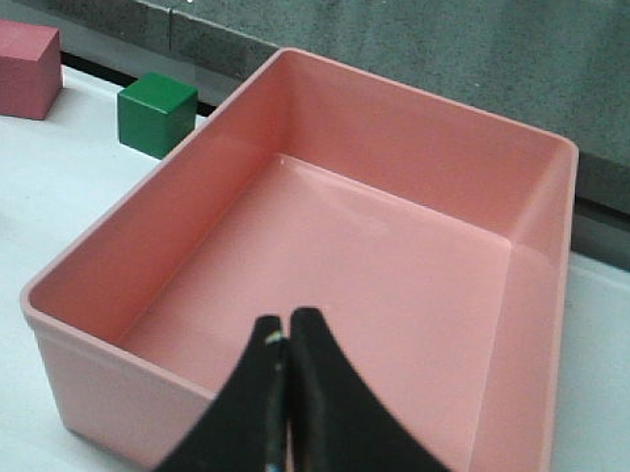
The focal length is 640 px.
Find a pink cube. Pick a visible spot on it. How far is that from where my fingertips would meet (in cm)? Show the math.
Where the fingertips would meet: at (299, 362), depth ≈ 11.7 cm
Pink cube: at (12, 59), depth ≈ 53.4 cm
Forward = object depth − fingertip depth = 53.4 − 11.7 = 41.7 cm
Right of the fingertips ≈ -22.5 cm
Down from the fingertips ≈ -13.5 cm
Total distance = √(forward² + right² + down²) = √(41.7² + (-22.5)² + (-13.5)²) = 49.3 cm
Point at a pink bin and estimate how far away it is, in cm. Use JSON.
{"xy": [356, 194], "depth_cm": 55.0}
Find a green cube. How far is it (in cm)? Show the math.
Position in the image: (158, 108)
Edge pixels: (140, 150), (168, 78)
Size in the image = √((168 − 140)² + (150 − 78)²) = 77 px
Real size ≈ 6.7 cm
Distance from the camera = focal length × real size ÷ size in the image = 640 × 6.7 ÷ 77 = 55.7 cm
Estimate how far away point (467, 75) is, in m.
0.564
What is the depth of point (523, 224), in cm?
51.5
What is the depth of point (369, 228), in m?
0.519
